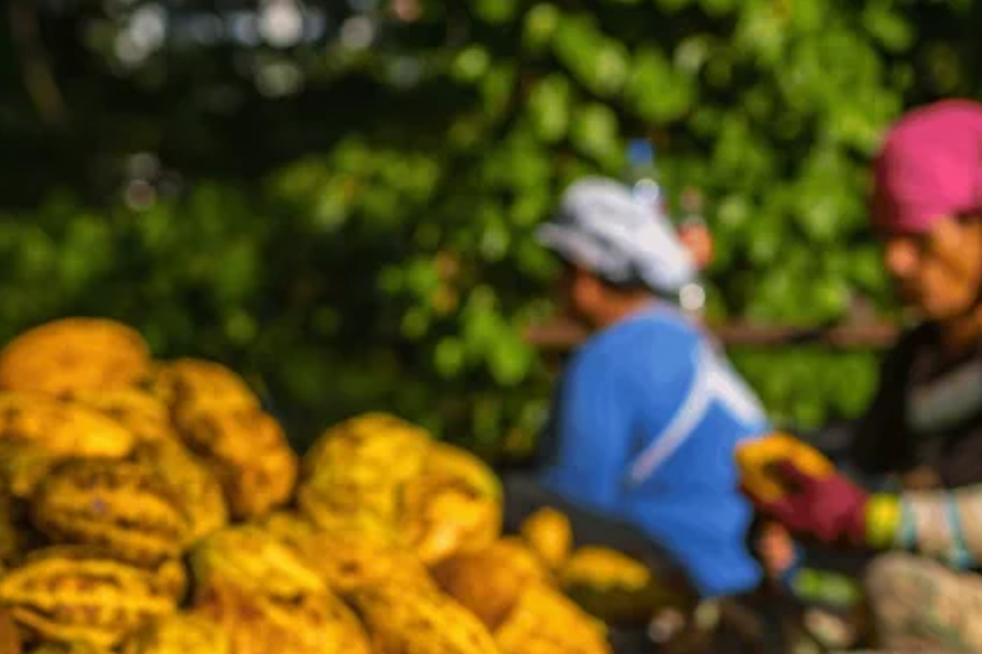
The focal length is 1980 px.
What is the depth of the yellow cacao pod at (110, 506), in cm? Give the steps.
Edge pixels: (32, 493), (191, 534)
True size ≈ 31.1 cm
Size in pixels = √((191 − 32)² + (534 − 493)²) = 164 px
Depth = focal length × true size / size in pixels = 1980 × 31.1 / 164 = 375.5 cm
